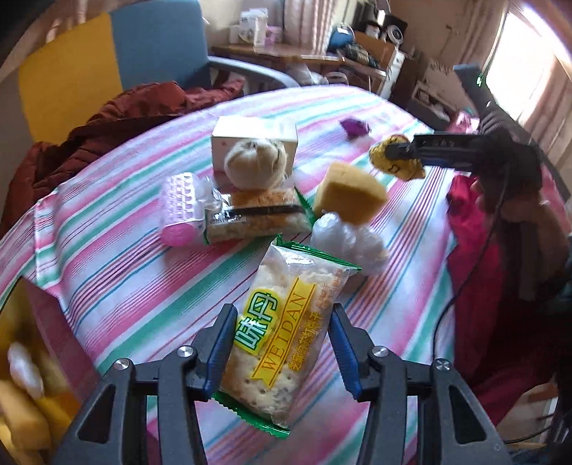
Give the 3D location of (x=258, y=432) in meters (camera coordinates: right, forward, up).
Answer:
(-0.019, 0.110, -0.141)

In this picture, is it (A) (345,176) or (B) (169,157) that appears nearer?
(A) (345,176)

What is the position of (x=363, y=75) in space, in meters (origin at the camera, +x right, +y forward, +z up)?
(0.676, 1.510, 1.385)

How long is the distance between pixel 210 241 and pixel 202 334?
121 millimetres

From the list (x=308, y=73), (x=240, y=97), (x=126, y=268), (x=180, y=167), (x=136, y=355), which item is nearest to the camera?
(x=136, y=355)

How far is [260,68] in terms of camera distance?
0.625 m

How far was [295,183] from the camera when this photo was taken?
26.9 cm

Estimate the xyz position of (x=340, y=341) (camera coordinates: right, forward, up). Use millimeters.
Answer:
(24, 87, -47)

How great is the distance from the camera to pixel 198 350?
0.072 m

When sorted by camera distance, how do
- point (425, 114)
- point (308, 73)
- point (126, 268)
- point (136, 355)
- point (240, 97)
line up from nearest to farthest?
point (136, 355) < point (126, 268) < point (240, 97) < point (308, 73) < point (425, 114)

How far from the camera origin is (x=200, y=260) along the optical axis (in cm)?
18.8

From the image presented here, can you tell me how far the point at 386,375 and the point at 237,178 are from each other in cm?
18.4

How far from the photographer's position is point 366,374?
64 mm

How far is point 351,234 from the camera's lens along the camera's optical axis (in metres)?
0.184

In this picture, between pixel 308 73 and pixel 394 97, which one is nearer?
pixel 308 73

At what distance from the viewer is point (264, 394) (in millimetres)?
86

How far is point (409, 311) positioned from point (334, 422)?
0.125 meters

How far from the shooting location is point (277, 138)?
23.4 centimetres

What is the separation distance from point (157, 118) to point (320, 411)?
498 mm

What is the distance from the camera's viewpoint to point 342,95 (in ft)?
1.722

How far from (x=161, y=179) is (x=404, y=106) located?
2771mm

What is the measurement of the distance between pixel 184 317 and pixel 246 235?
91 millimetres

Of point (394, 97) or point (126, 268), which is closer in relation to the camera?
point (126, 268)
